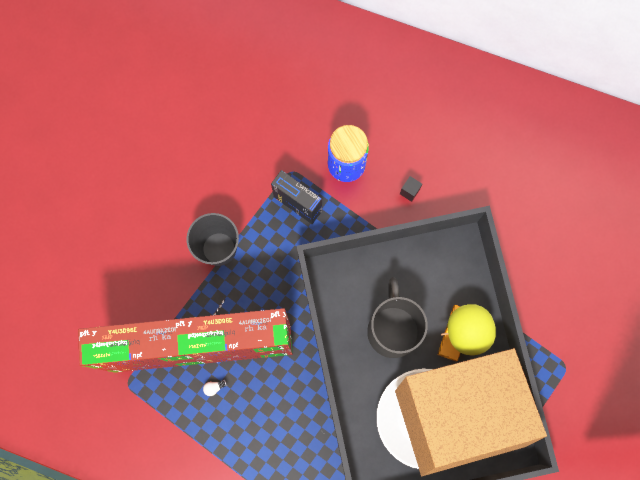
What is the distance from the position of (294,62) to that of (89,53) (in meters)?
0.345

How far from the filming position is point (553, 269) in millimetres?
1331

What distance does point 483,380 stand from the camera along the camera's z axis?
46.34 inches

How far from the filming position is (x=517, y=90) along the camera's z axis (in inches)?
54.79

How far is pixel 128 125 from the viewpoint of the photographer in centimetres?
138.1

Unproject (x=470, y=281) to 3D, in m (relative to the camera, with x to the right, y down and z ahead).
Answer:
(0.238, 0.066, 1.324)

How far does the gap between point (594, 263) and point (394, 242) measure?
1.048ft

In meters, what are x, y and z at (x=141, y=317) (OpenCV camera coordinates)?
(-0.280, 0.122, 1.317)

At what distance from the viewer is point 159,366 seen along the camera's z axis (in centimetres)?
126.7

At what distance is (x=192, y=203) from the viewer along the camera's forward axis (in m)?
1.354

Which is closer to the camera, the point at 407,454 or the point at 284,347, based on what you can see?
the point at 284,347

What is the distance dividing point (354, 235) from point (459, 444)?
0.341 m

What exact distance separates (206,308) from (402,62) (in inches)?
20.50

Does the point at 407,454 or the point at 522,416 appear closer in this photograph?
the point at 522,416

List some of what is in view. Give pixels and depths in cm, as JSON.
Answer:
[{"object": "box", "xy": [296, 197], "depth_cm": 126.7}, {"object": "cup", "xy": [213, 239], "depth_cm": 133.7}]

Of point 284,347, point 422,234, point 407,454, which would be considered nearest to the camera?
point 284,347

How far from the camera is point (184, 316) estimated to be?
1.316 m

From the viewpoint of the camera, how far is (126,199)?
4.446 feet
